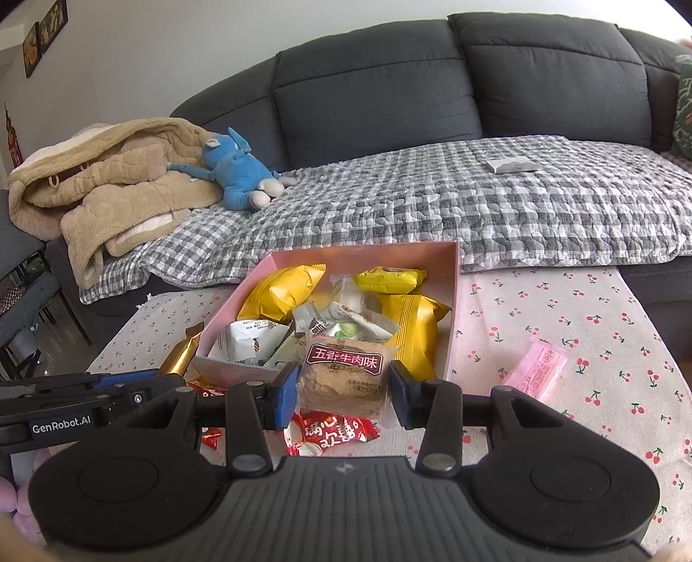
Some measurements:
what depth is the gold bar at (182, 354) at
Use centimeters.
Roughly 19.7 cm

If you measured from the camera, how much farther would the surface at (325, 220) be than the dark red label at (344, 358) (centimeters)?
Roughly 32.7 cm

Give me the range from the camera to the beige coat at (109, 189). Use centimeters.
Roughly 69.5 cm

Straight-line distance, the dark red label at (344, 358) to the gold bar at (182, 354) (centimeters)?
Roughly 12.7 cm

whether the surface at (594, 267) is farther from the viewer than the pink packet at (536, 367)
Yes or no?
Yes

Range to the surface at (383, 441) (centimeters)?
Roughly 21.8 cm

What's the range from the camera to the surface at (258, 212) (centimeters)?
Roughly 62.7 cm

